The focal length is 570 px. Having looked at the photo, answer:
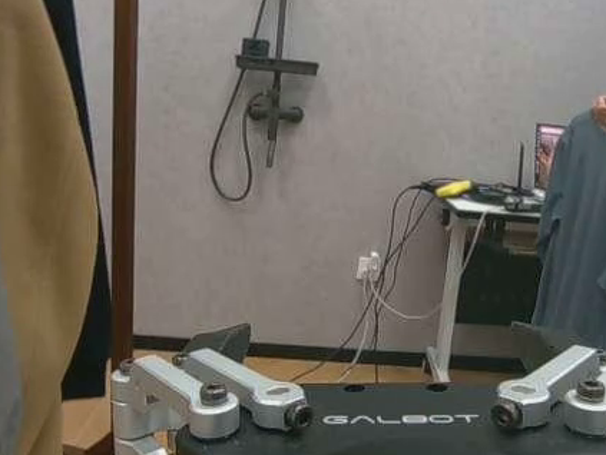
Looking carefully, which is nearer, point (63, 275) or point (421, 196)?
point (63, 275)

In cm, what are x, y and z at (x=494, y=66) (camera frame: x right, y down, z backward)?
(69.8, -58.7, -198.7)

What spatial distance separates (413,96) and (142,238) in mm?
1125

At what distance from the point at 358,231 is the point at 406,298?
1.069 feet

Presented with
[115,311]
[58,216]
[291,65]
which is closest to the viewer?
[58,216]

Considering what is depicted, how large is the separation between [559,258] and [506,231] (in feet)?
1.22

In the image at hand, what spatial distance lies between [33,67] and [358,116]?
1529 mm

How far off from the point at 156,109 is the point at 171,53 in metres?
0.20

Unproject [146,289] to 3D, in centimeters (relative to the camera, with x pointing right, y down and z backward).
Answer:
(-58.9, 23.5, -222.1)

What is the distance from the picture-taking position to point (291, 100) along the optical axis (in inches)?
80.56

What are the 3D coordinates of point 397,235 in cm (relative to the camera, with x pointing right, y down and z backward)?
(36.0, 2.9, -213.3)

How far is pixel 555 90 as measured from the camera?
1.99 metres

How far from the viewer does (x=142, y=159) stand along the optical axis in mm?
2113

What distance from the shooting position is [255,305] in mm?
2222

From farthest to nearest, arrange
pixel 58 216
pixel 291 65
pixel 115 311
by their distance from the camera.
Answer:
pixel 291 65, pixel 115 311, pixel 58 216

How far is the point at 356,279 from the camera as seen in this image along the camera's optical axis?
2183mm

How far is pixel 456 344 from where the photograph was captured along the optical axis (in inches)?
87.94

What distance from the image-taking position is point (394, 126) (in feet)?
6.73

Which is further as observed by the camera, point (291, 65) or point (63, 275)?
point (291, 65)

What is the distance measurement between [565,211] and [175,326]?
5.023 ft

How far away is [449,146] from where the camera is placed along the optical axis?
2058mm

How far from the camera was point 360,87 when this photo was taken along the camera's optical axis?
2.02 meters

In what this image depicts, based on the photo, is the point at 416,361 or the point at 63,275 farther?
the point at 416,361
